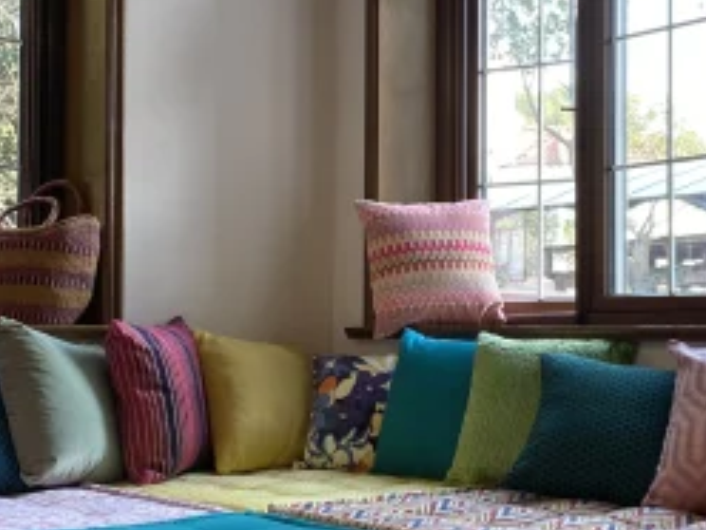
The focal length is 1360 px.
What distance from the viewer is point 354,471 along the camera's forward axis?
384cm

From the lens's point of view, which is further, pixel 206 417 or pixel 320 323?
pixel 320 323

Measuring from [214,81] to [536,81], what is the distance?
1.06 meters

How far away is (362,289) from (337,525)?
6.06 ft

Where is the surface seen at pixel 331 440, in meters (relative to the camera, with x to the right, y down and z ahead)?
(-0.06, 0.51, 3.92)

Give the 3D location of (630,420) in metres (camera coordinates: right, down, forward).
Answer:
(0.65, 0.36, 3.14)

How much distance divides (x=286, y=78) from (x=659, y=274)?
1.51 m

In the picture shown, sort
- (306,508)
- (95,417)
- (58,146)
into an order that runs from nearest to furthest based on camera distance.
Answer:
(306,508) < (95,417) < (58,146)

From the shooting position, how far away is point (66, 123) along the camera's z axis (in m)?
4.43

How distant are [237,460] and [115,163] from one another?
1.04 metres

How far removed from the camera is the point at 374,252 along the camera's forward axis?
168 inches

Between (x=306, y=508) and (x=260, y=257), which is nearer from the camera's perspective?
(x=306, y=508)

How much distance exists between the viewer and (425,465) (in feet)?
11.9

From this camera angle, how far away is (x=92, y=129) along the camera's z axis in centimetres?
431

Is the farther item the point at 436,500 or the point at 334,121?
the point at 334,121

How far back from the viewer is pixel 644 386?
10.5 feet

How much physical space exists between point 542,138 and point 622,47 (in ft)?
1.40

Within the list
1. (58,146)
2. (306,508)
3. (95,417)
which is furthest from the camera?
(58,146)

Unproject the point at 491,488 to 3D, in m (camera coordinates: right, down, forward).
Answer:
(0.35, 0.56, 3.39)

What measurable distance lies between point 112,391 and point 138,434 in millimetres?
149

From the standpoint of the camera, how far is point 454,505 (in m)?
3.03

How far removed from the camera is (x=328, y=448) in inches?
154

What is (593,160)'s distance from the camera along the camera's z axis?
13.4 feet
